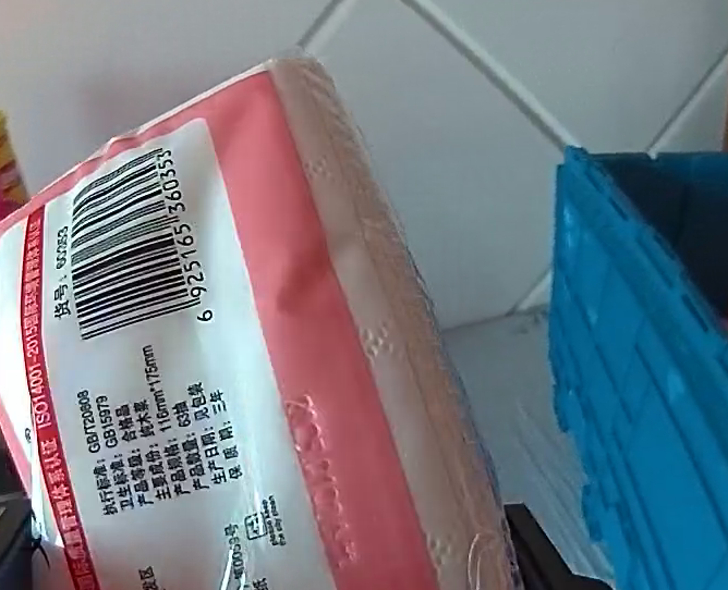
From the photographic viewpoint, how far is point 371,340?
0.304 ft

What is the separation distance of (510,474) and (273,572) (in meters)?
0.59

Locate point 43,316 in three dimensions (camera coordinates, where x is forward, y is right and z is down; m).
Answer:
(0.100, -0.051, 0.003)

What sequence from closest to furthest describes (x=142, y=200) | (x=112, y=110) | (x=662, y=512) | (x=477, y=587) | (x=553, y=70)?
1. (x=477, y=587)
2. (x=142, y=200)
3. (x=662, y=512)
4. (x=112, y=110)
5. (x=553, y=70)

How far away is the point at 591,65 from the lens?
2.292 feet

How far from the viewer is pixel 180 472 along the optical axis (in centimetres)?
8.9

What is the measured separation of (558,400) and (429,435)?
1.723 ft

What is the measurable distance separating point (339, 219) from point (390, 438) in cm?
3.3

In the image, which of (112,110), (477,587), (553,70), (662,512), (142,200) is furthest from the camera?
(553,70)

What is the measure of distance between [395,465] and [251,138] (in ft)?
0.18

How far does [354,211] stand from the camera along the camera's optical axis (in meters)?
0.10

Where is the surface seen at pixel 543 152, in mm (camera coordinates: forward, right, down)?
(740, 207, -162)

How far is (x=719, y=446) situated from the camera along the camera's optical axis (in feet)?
0.95

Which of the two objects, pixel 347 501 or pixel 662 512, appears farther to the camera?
pixel 662 512

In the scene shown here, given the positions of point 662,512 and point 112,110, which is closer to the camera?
point 662,512

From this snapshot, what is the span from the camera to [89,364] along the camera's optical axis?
3.74 inches

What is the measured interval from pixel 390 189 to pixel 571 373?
285 millimetres

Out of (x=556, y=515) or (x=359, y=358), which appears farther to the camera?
(x=556, y=515)

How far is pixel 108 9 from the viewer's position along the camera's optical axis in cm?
52.3

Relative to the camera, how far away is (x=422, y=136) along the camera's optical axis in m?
0.69

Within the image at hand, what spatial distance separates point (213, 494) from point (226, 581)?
12 millimetres

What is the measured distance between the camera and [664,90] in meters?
0.74

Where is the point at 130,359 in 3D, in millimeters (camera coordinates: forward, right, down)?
(94, -34, 9)
